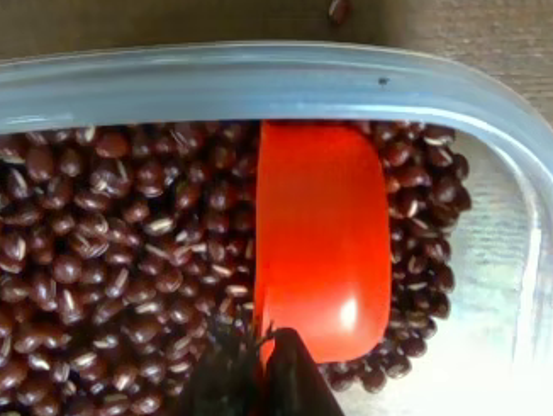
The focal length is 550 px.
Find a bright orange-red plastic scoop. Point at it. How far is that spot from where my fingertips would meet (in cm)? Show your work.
Where the fingertips would meet: pixel (263, 354), depth ≈ 9.5 cm
Bright orange-red plastic scoop: pixel (321, 197), depth ≈ 11.4 cm
Forward = object depth − fingertip depth = 11.4 − 9.5 = 1.9 cm
Right of the fingertips ≈ 1.2 cm
Down from the fingertips ≈ -2.5 cm
Distance = √(forward² + right² + down²) = √(1.9² + 1.2² + (-2.5)²) = 3.4 cm
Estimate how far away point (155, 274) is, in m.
0.130
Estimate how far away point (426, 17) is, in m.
0.161
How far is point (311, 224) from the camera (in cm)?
11.2
